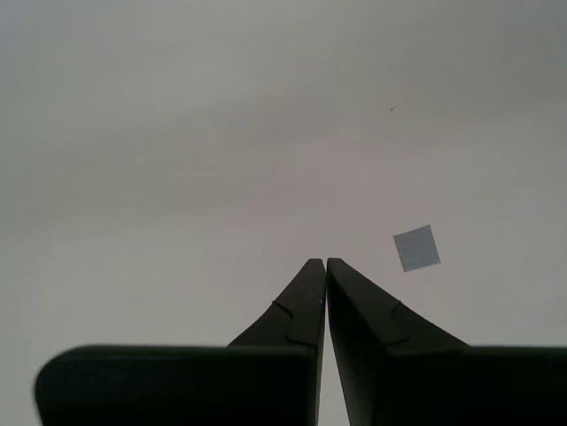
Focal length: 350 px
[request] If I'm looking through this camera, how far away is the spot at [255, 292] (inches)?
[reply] approx. 8.8 in
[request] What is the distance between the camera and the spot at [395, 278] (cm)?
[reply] approx. 21.6 cm
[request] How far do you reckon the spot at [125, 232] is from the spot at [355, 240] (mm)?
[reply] approx. 154 mm
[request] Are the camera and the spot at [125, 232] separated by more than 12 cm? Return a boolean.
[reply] true
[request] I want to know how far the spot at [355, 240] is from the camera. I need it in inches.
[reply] approx. 8.7 in
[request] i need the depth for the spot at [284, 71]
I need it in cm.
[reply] approx. 23.3 cm
